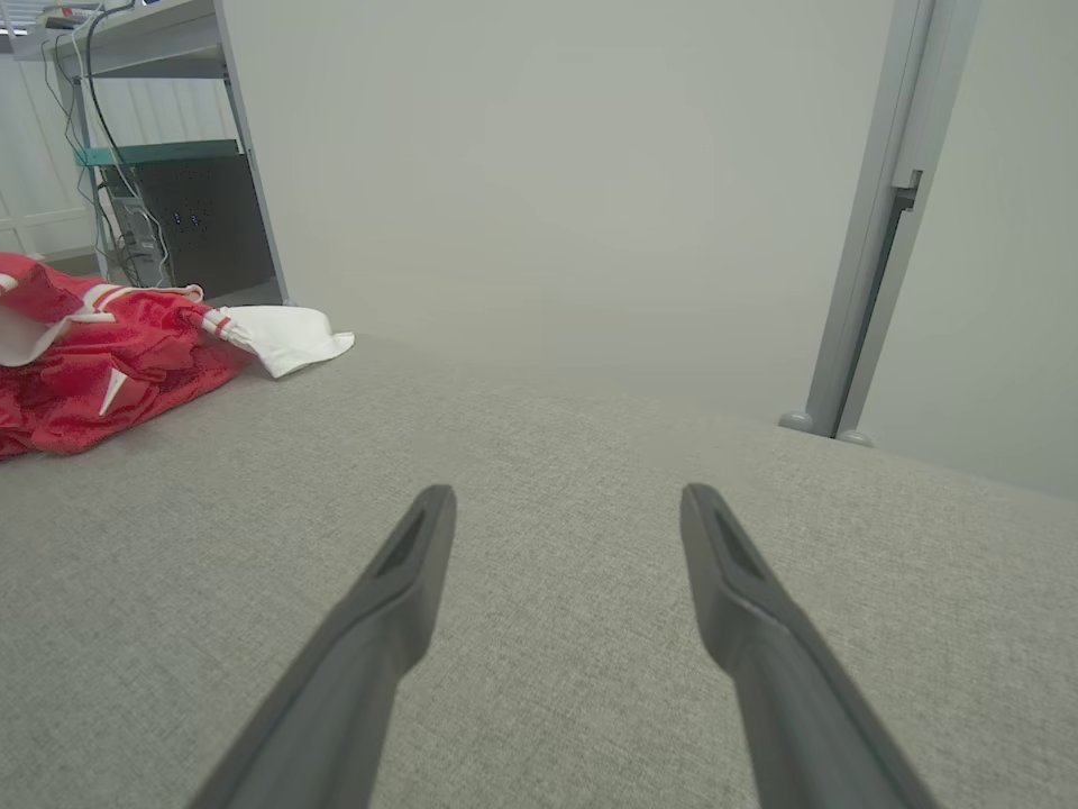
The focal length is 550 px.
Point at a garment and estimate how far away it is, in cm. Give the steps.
Position in the image: (25, 357)
Opposite edges: (36, 262), (84, 448)
Apparent span = sqrt((84 - 36)**2 + (448 - 262)**2) = 192 px
Physical span ~ 10.1 cm
Depth = focal length * physical span / apparent span = 550 * 10.1 / 192 = 28.9 cm
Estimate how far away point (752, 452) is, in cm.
31.4
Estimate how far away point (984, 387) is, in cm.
51.5
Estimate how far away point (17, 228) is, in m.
2.245
